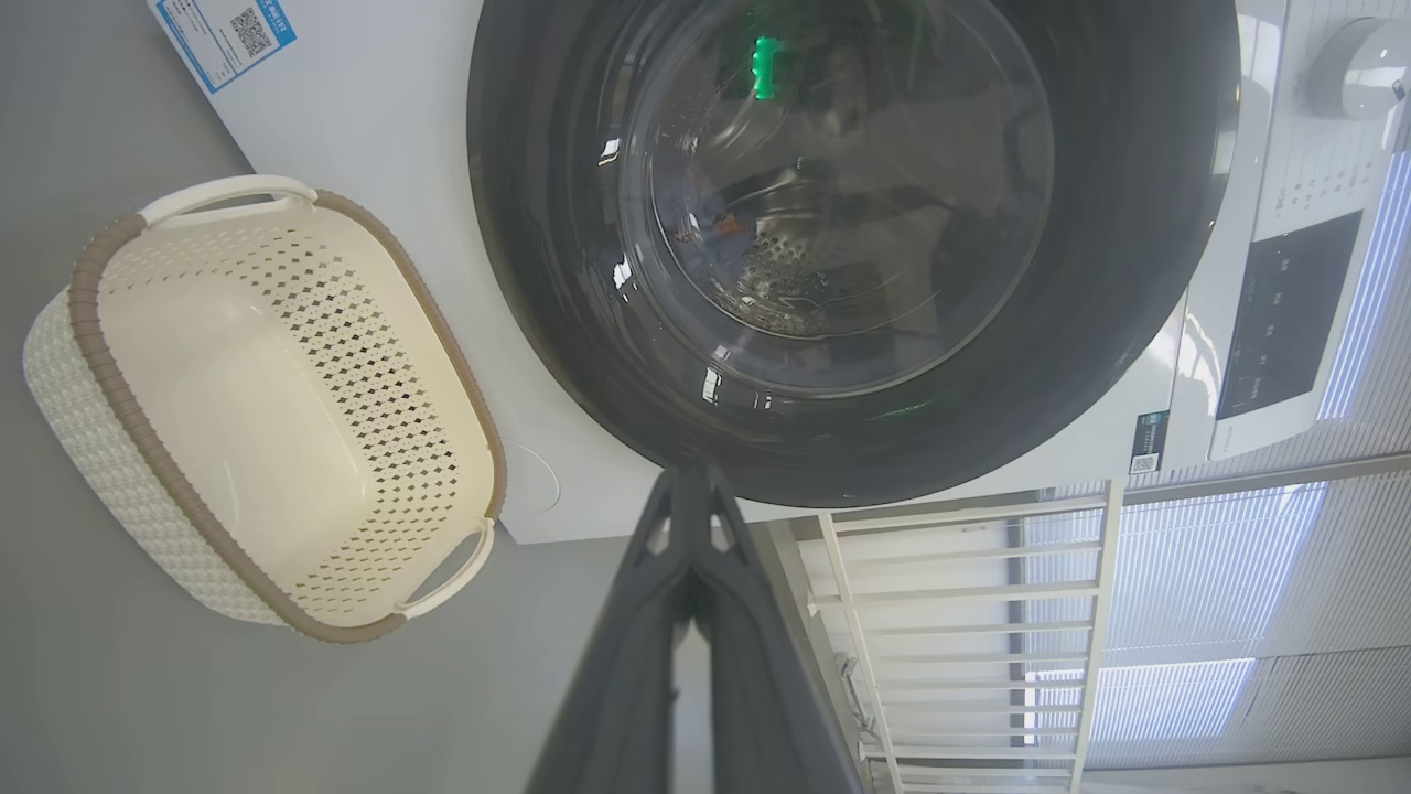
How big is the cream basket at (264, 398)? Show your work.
True span: about 28.0 cm
Edges: (145, 207), (404, 621)
Span in the image = sqrt((404 - 145)^2 + (621 - 207)^2) = 488 px
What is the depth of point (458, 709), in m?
0.531
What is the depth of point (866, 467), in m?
0.431
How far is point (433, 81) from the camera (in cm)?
36.9
